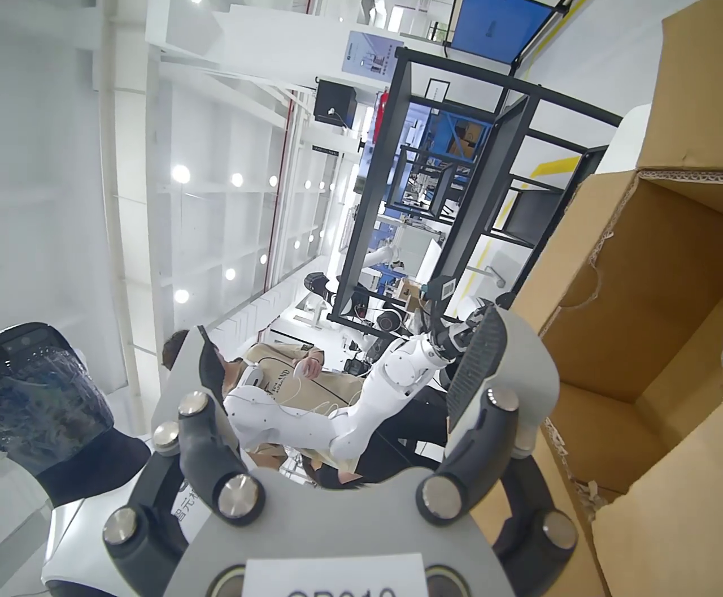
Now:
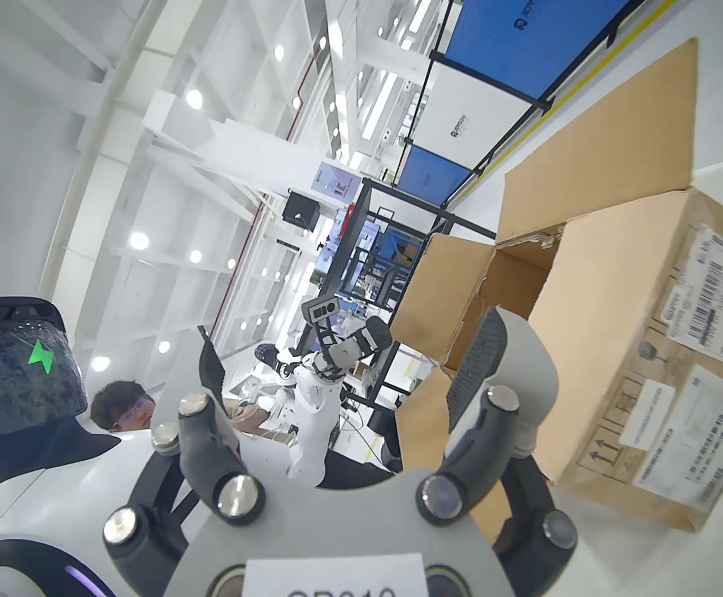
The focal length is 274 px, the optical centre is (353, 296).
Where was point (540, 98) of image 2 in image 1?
out of view
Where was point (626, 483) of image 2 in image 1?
out of view
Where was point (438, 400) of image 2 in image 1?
hidden
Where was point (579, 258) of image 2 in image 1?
out of view
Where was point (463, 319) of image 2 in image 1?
[559, 299]
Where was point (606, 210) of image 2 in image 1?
out of view
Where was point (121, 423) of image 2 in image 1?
hidden
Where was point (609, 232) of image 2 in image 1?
out of view
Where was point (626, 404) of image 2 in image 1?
out of view
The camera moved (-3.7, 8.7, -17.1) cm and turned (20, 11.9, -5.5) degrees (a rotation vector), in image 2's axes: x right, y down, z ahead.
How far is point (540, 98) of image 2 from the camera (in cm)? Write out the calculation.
Match in image 1: out of view, so can't triangulate
Estimated depth ~ 206.8 cm
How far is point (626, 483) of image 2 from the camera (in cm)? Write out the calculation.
Match in image 1: out of view, so can't triangulate
Estimated depth ~ 18.3 cm
